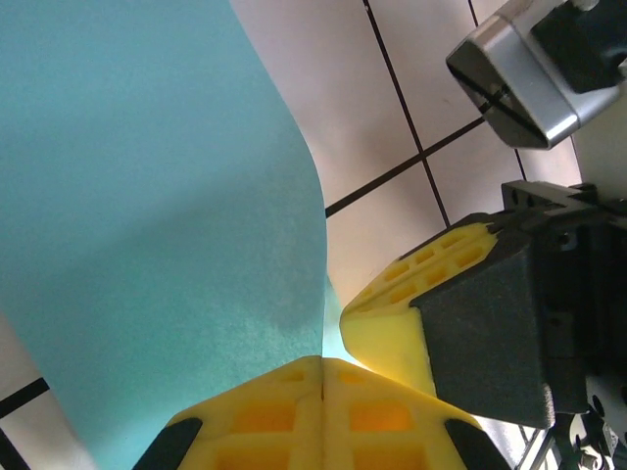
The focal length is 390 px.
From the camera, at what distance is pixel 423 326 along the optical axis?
0.115 metres

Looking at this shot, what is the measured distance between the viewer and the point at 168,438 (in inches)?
2.33

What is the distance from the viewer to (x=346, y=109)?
17.6 centimetres

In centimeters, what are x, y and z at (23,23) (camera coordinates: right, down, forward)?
(-8.0, -5.9, 10.6)

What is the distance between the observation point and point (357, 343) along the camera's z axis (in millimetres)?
140

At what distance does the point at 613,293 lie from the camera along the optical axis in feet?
0.353

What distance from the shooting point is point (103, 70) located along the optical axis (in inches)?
4.62

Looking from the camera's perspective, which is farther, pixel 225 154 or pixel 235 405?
pixel 225 154

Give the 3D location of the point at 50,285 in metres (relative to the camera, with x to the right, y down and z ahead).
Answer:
(-0.072, 0.013, 0.106)

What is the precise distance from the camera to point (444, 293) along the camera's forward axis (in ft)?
0.366

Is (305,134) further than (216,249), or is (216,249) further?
(305,134)

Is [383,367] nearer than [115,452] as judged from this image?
No

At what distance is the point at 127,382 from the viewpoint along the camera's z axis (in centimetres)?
11.5

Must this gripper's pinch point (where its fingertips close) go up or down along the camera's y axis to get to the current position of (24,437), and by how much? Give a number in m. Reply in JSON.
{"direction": "down", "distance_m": 0.018}

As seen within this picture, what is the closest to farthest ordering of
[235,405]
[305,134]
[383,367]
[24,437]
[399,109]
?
[235,405], [24,437], [383,367], [305,134], [399,109]

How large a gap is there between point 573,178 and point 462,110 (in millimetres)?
160

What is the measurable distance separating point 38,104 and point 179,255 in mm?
58

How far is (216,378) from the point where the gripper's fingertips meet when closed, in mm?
53

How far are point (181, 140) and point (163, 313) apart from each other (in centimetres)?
5.8

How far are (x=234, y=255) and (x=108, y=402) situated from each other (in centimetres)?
5.9

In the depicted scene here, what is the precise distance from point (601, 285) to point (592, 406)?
0.044m

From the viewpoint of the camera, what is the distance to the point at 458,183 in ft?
0.733

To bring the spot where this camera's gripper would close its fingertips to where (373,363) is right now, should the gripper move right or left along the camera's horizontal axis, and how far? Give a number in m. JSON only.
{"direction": "right", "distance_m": 0.020}

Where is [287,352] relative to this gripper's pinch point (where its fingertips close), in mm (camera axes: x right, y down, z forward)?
(-11, 10, 55)

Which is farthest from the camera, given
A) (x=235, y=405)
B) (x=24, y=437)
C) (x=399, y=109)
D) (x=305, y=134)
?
(x=399, y=109)

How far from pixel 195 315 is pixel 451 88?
192mm

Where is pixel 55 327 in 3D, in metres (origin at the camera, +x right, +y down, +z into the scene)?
(-0.071, 0.025, 0.106)
